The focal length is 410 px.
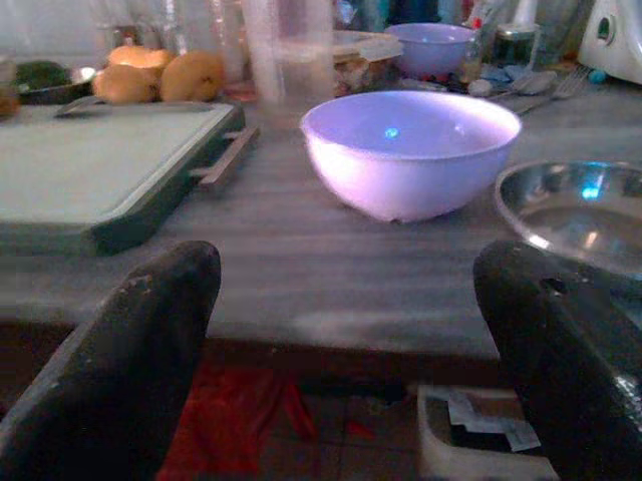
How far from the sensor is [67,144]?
0.391 meters

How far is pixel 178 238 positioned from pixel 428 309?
16.9cm

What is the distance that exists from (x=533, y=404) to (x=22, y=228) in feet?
0.965

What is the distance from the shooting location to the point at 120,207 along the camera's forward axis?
0.890 ft

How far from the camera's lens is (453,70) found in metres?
0.549

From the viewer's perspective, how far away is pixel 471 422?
0.628 m

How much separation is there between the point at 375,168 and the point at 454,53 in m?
0.409

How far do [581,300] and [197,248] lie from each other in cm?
7.7

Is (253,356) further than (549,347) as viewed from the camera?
Yes

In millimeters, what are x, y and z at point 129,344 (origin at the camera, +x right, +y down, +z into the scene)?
(-29, 16, 61)

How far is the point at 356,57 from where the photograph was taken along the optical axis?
1.608 ft

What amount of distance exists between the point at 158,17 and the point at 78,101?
254 millimetres

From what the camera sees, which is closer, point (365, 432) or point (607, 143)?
point (607, 143)

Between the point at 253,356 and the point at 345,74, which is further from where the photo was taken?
the point at 345,74

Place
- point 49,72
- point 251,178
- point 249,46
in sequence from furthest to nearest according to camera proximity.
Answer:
point 49,72
point 249,46
point 251,178

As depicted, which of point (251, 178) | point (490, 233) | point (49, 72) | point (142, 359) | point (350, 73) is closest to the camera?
point (142, 359)

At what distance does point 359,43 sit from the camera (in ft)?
1.589

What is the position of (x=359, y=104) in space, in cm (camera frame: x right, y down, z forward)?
(2.7, -10.3, 31.1)

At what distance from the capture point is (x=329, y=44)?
1.384 ft

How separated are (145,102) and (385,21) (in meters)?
0.400

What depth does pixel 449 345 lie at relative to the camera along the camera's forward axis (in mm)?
193

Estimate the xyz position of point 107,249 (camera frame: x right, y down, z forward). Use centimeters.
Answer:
(-13.6, 0.6, 25.4)

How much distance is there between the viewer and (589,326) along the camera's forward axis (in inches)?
2.49
